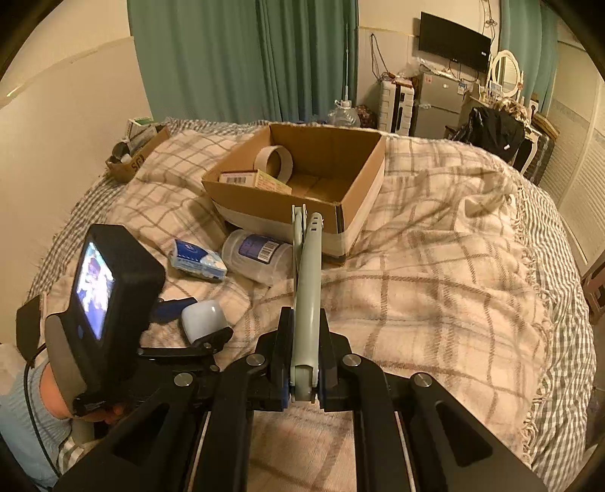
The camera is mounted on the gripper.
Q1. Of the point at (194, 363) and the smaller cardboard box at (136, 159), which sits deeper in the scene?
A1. The smaller cardboard box at (136, 159)

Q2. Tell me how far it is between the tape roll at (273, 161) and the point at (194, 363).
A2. 36.7 centimetres

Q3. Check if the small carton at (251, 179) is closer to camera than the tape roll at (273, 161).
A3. Yes

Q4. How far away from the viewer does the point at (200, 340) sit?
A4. 18.1 centimetres

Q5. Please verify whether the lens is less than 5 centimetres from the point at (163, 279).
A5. No

